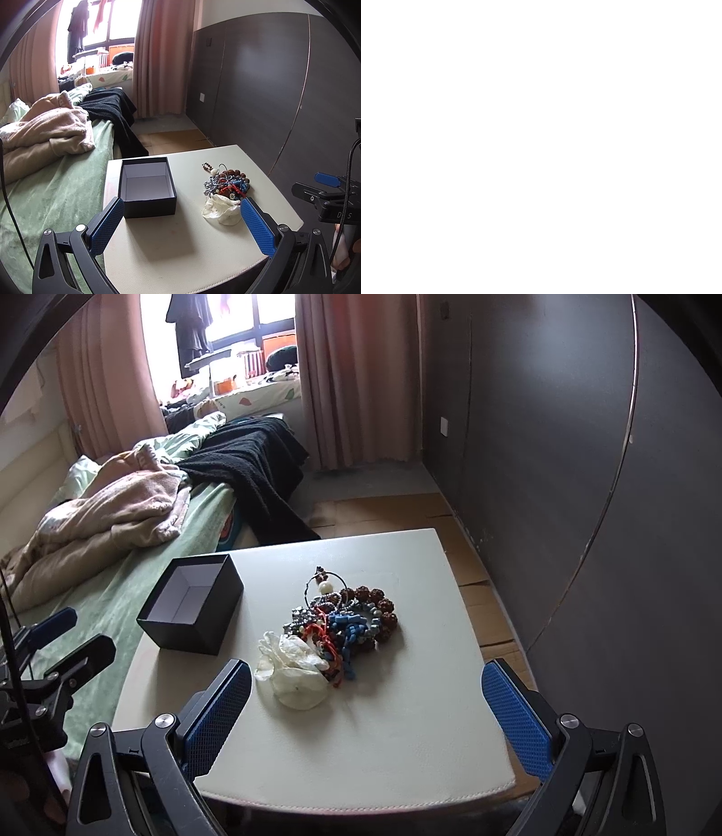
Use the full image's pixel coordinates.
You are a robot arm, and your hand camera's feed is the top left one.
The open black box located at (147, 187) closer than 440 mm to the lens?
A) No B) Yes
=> B
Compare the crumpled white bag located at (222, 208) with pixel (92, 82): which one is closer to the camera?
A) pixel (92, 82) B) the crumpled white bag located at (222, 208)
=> B
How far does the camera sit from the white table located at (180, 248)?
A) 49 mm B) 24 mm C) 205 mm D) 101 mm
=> C
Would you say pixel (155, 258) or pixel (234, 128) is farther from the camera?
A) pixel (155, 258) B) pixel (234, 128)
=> B
